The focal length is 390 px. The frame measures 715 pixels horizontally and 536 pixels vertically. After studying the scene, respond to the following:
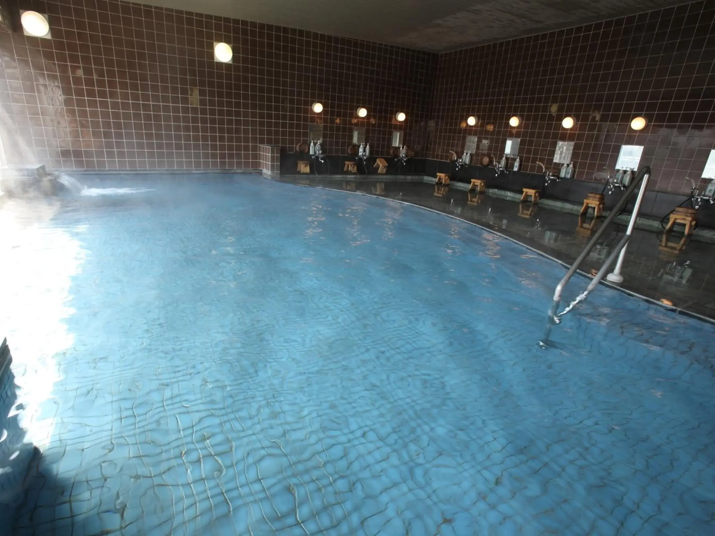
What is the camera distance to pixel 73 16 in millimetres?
6914

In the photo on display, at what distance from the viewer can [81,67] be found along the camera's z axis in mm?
7220

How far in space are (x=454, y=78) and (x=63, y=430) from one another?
10832 millimetres

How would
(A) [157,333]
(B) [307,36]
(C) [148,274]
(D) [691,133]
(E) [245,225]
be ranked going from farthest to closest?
1. (B) [307,36]
2. (D) [691,133]
3. (E) [245,225]
4. (C) [148,274]
5. (A) [157,333]

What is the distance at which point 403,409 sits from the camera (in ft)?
7.01

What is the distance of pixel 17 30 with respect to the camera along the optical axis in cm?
665

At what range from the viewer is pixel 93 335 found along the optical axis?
2.54 m

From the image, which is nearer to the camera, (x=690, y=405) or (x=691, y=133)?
(x=690, y=405)

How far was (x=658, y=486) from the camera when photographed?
1.78m

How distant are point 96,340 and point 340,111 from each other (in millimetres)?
8729

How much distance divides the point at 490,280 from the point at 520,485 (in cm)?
246

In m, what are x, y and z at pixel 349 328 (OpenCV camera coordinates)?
(-0.07, 0.46, 2.90)

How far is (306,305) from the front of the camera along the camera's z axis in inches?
126

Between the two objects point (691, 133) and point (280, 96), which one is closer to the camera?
point (691, 133)

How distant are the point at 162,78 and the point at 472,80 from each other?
7.11 m

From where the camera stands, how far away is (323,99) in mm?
9577

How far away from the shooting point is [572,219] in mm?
6785

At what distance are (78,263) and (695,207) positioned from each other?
835 cm

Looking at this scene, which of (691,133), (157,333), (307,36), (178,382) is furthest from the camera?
(307,36)

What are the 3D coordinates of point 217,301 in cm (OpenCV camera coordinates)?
(-115, 27, 314)

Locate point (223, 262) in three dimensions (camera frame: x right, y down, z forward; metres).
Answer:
(-1.37, -0.05, 3.93)

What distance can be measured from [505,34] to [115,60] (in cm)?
786

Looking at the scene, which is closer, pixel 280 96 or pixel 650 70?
pixel 650 70
